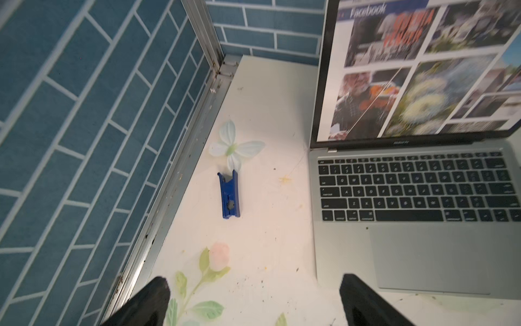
> Guess how far the blue clip near (228, 198) is from the lens. Roughly is fine.
approximately 333 millimeters
> Is the blue clip near (228, 198) leftwards compared to the claw? Answer yes or no.
yes
